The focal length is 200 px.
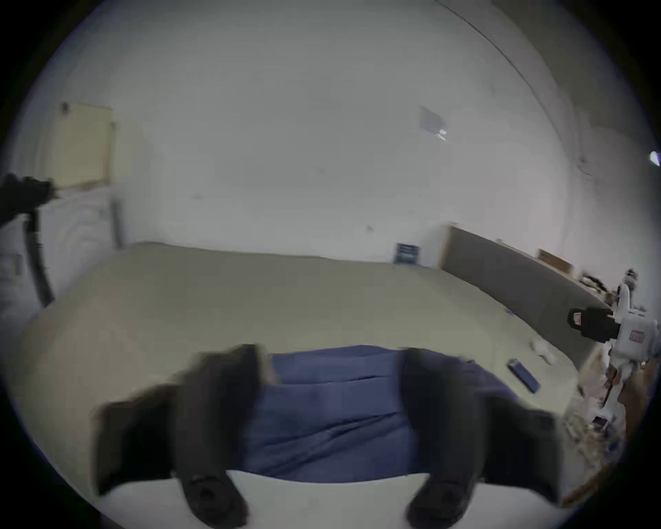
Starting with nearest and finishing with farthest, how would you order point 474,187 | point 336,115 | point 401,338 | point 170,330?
point 170,330, point 401,338, point 336,115, point 474,187

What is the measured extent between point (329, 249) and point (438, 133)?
1.073 m

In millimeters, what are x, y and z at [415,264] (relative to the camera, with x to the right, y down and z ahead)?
(566, -4, 1231)

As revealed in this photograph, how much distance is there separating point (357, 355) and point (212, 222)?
0.953m

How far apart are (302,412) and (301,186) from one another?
953mm

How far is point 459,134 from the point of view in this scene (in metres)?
0.997

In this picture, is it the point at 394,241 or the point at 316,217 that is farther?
the point at 394,241

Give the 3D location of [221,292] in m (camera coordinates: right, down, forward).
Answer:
(-0.351, 0.088, 0.563)

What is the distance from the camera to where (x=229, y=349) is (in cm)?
36.4

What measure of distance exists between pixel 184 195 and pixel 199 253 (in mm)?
348

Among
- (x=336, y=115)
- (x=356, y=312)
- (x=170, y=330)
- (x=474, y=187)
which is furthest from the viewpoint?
(x=474, y=187)

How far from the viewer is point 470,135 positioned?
1.011 m

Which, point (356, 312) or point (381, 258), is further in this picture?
point (381, 258)

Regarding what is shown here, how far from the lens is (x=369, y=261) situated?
4.001ft

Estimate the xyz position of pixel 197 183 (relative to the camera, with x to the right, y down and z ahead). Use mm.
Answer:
(-698, -428, 809)

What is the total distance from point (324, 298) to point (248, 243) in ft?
1.943

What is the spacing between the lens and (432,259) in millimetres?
1321

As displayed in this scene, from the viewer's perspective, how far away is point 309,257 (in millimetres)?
1049

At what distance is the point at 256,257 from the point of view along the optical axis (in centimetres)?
91.7

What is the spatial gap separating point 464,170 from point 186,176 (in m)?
1.791

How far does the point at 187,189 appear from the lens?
806 mm

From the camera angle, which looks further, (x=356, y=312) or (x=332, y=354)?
(x=356, y=312)

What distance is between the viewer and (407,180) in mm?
1062
